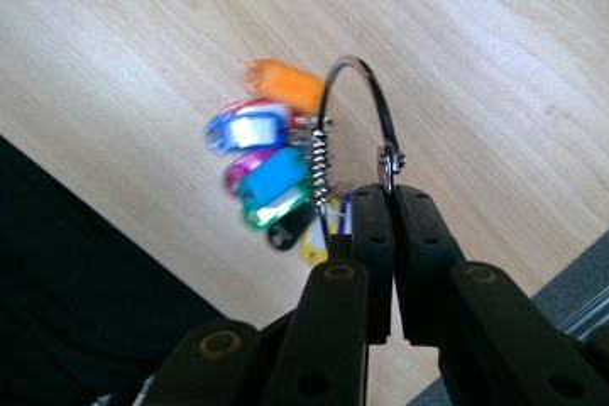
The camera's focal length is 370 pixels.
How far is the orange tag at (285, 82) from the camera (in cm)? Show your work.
True size ≈ 2.1 cm
Opposite edges: (278, 100), (292, 66)
Apparent size = √((292 − 278)² + (100 − 66)²) = 37 px
Distance = focal length × true size / apparent size = 370 × 2.1 / 37 = 21.0 cm
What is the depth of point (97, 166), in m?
0.22
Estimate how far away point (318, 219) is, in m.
0.22
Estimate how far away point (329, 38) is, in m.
0.21
